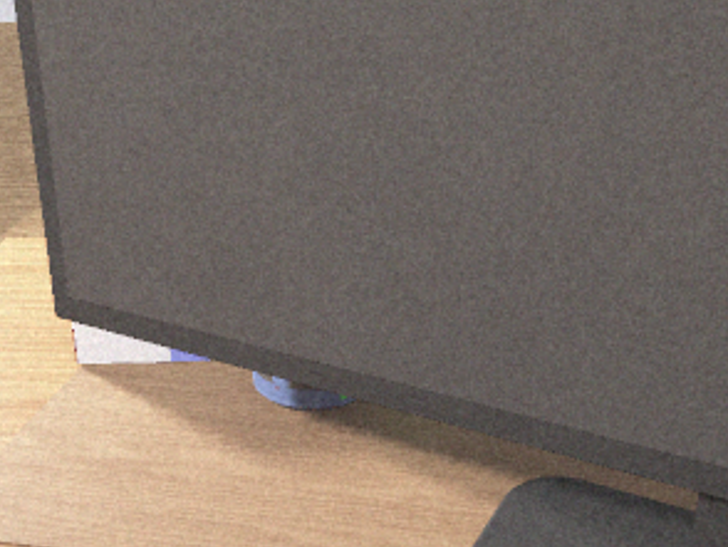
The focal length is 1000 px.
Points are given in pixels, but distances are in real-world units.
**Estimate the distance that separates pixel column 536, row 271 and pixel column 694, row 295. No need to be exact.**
Close to 5 cm.

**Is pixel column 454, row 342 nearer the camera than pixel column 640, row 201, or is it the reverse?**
Closer: pixel column 640, row 201

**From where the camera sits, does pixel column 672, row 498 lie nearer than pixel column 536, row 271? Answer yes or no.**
No.

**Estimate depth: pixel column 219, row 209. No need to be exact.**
Its depth is about 35 cm.

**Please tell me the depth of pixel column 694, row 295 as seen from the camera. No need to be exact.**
That's 28 cm.

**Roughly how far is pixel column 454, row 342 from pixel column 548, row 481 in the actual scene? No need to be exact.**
Close to 13 cm.

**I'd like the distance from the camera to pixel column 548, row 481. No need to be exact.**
42 cm, roughly.

